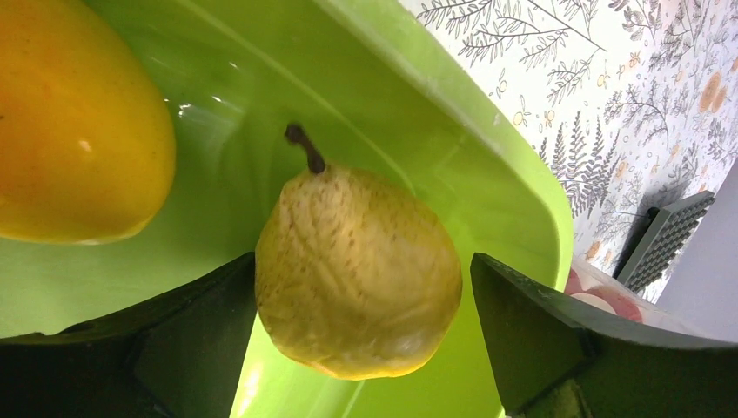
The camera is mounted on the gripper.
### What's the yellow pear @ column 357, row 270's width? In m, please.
0.067 m

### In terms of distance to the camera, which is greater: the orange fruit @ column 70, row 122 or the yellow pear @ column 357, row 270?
the yellow pear

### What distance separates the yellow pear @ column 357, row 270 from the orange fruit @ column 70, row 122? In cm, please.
7.1 cm

